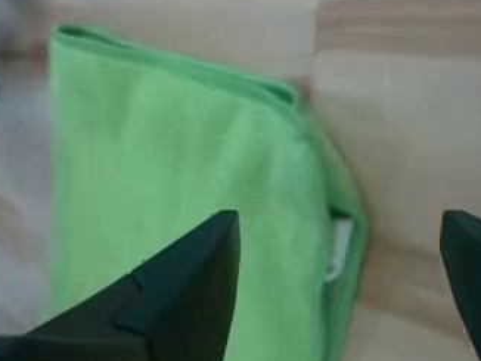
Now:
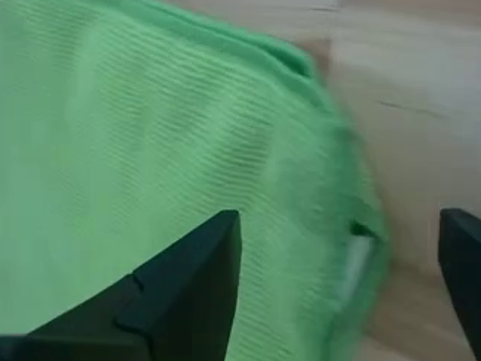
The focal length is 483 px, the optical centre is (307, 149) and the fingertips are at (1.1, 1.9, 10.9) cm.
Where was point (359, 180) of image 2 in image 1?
[338, 177]
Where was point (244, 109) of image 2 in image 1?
[252, 132]
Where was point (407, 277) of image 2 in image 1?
[385, 248]
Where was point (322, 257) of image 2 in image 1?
[315, 239]
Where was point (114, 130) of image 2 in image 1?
[159, 159]
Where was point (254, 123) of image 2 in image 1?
[259, 141]
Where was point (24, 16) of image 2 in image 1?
[90, 80]
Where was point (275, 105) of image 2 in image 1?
[272, 126]
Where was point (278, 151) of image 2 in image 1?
[278, 161]
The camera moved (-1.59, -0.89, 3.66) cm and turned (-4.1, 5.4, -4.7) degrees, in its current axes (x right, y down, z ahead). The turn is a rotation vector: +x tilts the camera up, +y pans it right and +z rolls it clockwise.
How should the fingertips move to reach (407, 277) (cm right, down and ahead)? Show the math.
In image 1: (385, 248)
Lens distortion: small
Corrected for the turn = (385, 248) rotated by (4.1, -5.4, 4.7) degrees = (331, 216)
Shift in x = 331 - 407 = -76 px
Pixels from centre = 331 - 307 = 24 px
Depth = (focal length × move right - pixels from centre × move ahead) / shift = (483 × (-1.59) - 24 × 3.66) / (-76) = (-767.97 - 87.84) / (-76) = -855.81 / (-76) = 11.3 cm
Right of the camera = (x - centre x) × depth / focal length = (407 - 307) × 11.3 / 483 = 2.3 cm
Down from the camera = (y - centre y) × depth / focal length = (277 - 149) × 11.3 / 483 = 3.0 cm
Offset = (right, down, depth) - fingertips = (2.3, 3.0, 11.3) - (1.1, 1.9, 10.9) = (1.2, 1.1, 0.4) cm
Would the fingertips close on that exact spot? maybe
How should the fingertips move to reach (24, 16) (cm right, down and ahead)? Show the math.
In image 1: (90, 80)
Lens distortion: small
Corrected for the turn = (90, 80) rotated by (4.1, -5.4, 4.7) degrees = (37, 19)
Shift in x = 37 - 24 = 13 px
Pixels from centre = 37 - 307 = -270 px
Depth = (focal length × move right - pixels from centre × move ahead) / shift = (483 × (-1.59) - (-270) × 3.66) / 13 = (-767.97 - (-988.2)) / 13 = 220.23 / 13 = 16.9 cm
Right of the camera = (x - centre x) × depth / focal length = (24 - 307) × 16.9 / 483 = -9.9 cm
Down from the camera = (y - centre y) × depth / focal length = (16 - 149) × 16.9 / 483 = -4.7 cm
Offset = (right, down, depth) - fingertips = (-9.9, -4.7, 16.9) - (1.1, 1.9, 10.9) = (-11.0, -6.6, 6.0) cm
Would the fingertips close on that exact spot? no
